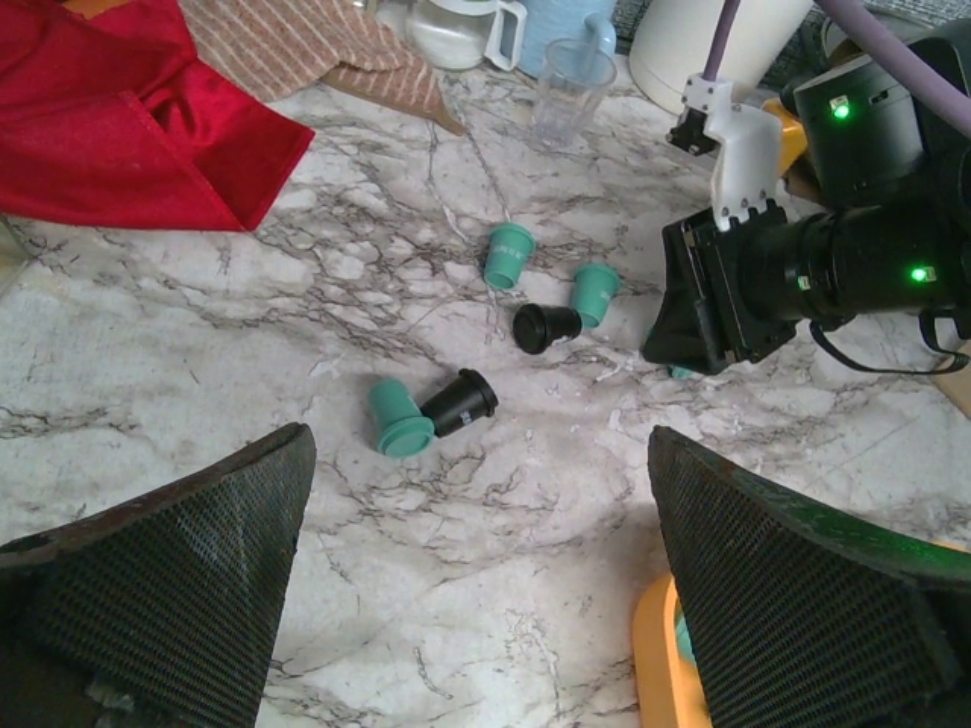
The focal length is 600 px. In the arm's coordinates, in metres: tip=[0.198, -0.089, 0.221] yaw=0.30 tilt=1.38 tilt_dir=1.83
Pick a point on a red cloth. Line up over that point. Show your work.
Red cloth: at (126, 135)
Where the gripper would land: (382, 576)
Error right in the picture ~ -0.188 m
Error up in the picture ~ 0.252 m
Picture right, in the arm's axes = (cos(yaw), sin(yaw)) = (cos(0.30), sin(0.30)) = (0.955, 0.296)
Picture up, in the arm's axes = (-sin(yaw), cos(yaw)) = (-0.296, 0.955)
Move = error right * picture right + error up * picture up = -0.188 * (0.955, 0.296) + 0.252 * (-0.296, 0.955) = (-0.254, 0.185) m
Target = tip + move = (0.198, -0.089) + (-0.254, 0.185) = (-0.056, 0.096) m
Length of the move = sqrt((-0.254)**2 + 0.185**2) = 0.314 m
Already lined up (within 0.02 m)? 0.314 >= 0.02, so no
